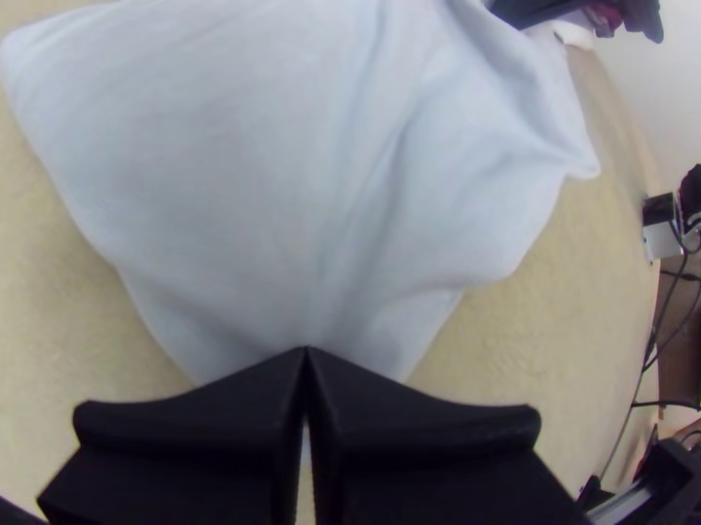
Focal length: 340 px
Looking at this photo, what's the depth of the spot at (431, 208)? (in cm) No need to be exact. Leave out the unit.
15
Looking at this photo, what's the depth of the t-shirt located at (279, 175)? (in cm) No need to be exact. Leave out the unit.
12
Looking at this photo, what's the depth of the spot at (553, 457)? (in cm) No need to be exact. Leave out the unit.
19
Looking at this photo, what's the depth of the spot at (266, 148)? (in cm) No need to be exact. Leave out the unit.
12
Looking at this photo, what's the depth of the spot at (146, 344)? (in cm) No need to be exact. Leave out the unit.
10
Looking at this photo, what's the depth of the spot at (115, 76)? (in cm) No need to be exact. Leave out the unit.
10
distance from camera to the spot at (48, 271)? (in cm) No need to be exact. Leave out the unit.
9
